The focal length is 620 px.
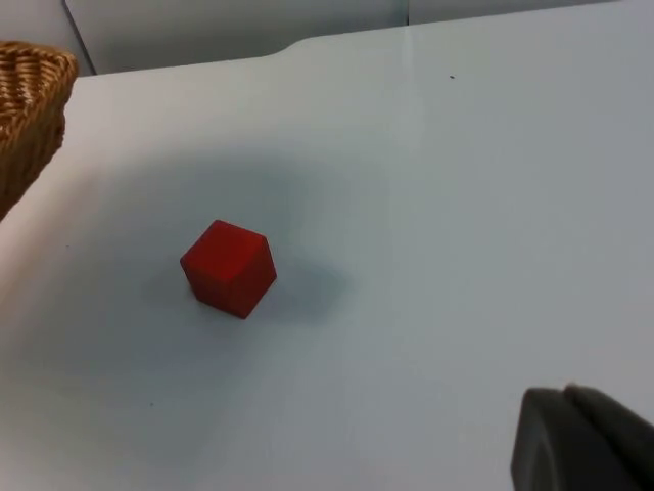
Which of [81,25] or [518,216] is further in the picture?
[81,25]

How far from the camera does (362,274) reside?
0.514 metres

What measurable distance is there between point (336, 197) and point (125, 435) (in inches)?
10.68

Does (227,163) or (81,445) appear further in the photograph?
(227,163)

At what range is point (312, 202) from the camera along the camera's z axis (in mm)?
576

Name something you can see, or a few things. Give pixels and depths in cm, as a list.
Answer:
- small red cube [231, 269]: 46.7 cm

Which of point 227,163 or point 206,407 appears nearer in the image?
point 206,407

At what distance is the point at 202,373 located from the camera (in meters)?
0.469

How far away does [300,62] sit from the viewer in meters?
0.724

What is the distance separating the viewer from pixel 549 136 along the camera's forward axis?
598 mm

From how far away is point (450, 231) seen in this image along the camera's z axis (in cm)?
53.4

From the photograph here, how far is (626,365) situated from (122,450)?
0.356m

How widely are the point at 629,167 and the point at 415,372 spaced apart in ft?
0.939

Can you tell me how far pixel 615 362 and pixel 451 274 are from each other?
0.134 meters

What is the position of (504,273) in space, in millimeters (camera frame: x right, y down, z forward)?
(143, 8, 499)

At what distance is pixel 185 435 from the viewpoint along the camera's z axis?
17.28 inches

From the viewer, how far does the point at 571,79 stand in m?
0.650

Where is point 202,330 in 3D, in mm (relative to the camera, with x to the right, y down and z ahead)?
(-98, 54, 494)
